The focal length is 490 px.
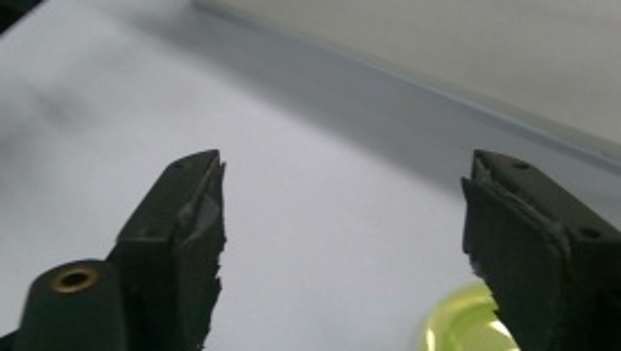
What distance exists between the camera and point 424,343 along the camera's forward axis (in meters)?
0.21

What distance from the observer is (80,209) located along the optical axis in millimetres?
328

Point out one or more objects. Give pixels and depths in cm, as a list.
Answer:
- pale board (551, 14): 25.8 cm

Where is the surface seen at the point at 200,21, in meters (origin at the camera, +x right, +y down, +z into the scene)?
(-0.091, -0.127, 0.401)

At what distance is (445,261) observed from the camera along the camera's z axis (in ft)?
0.73

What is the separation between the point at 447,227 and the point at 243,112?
157mm

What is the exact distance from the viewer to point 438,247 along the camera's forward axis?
0.746 feet

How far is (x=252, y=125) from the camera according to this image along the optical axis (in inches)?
12.39

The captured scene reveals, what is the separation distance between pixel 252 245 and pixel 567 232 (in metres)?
0.21

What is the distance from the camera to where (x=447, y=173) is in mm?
246

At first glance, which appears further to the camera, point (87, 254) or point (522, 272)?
point (87, 254)

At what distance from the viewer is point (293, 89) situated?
0.32 metres

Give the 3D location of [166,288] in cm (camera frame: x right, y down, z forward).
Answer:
(-2.1, 1.6, 7.1)

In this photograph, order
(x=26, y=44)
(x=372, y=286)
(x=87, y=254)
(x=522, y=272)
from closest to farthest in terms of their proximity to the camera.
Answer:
(x=522, y=272), (x=372, y=286), (x=87, y=254), (x=26, y=44)

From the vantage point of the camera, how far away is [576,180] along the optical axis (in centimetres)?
22.1

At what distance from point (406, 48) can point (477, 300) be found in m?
0.15

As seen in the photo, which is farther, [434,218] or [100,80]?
[100,80]

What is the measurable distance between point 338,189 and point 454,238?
0.07m
